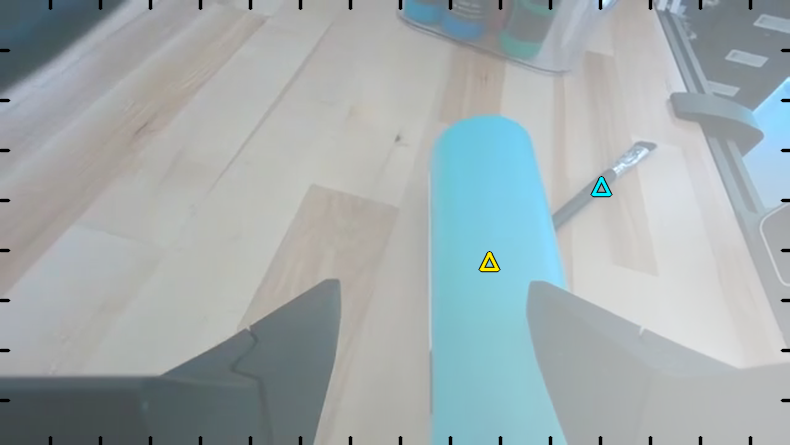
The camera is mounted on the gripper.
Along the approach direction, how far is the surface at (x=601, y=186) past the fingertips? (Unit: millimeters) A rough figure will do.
Roughly 122 mm

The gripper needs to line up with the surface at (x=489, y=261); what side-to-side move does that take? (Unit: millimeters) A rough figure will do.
Right 20 mm

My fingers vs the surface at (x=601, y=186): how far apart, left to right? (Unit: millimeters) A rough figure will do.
Right 104 mm

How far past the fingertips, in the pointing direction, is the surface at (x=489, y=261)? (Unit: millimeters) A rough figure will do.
Roughly 24 mm

